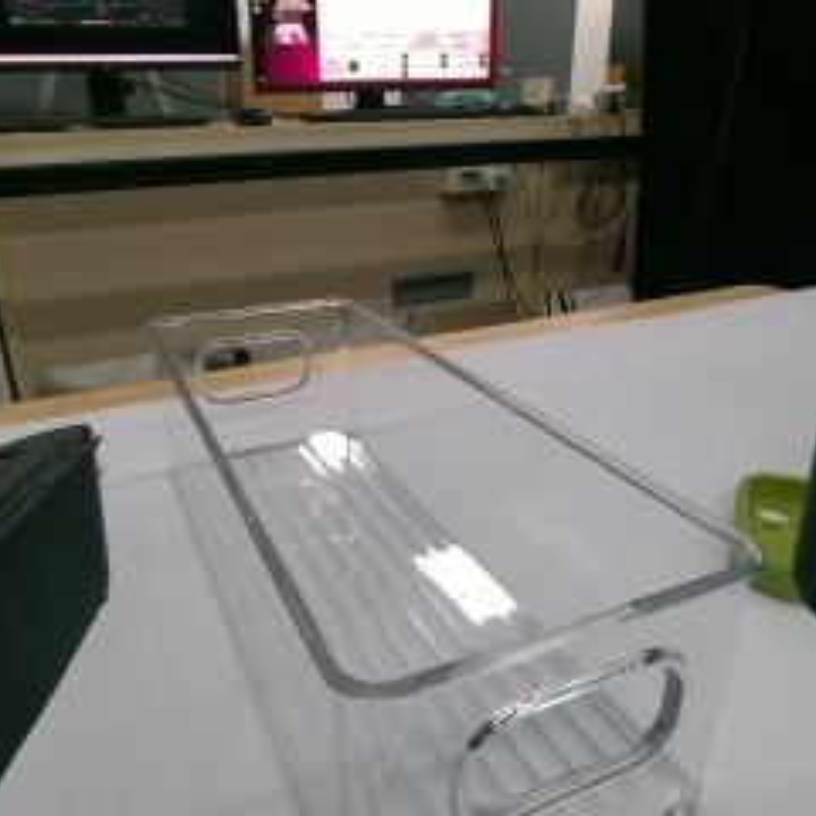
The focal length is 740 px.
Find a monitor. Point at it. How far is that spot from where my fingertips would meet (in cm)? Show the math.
Where the fingertips would meet: at (432, 456), depth ≈ 11.4 cm
Monitor: at (358, 45), depth ≈ 179.7 cm
Forward = object depth − fingertip depth = 179.7 − 11.4 = 168.3 cm
Right of the fingertips ≈ -3.7 cm
Down from the fingertips ≈ -89.2 cm
Total distance = √(forward² + right² + down²) = √(168.3² + (-3.7)² + (-89.2)²) = 190.5 cm
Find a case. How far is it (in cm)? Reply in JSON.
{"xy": [481, 593], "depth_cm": 26.8}
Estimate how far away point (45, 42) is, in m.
1.58
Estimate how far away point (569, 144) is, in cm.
134.9
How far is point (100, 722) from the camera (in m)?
0.22
